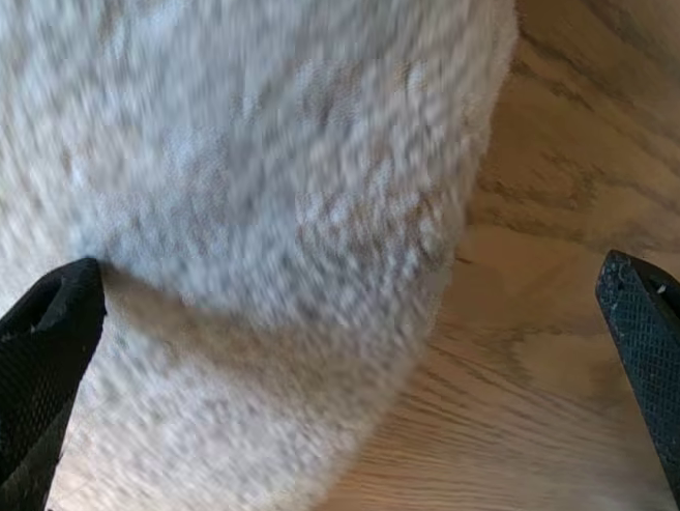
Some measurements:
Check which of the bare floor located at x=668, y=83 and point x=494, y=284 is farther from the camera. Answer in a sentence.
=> Measured from the camera, the farther of the bare floor located at x=668, y=83 and point x=494, y=284 is point x=494, y=284.
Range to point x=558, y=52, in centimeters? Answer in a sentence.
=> Point x=558, y=52 appears at a camera distance of 18.8 centimeters.
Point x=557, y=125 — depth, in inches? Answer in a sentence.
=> Point x=557, y=125 has a depth from the camera of 8.1 inches.
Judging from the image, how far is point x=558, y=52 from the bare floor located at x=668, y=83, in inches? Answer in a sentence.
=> The actual distance between point x=558, y=52 and the bare floor located at x=668, y=83 is close to 1.8 inches.
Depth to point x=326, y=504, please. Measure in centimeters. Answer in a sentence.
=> Point x=326, y=504 lies at roughly 31.2 centimeters from the camera.
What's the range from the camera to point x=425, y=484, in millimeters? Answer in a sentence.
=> The camera is separated from point x=425, y=484 by 334 millimeters.
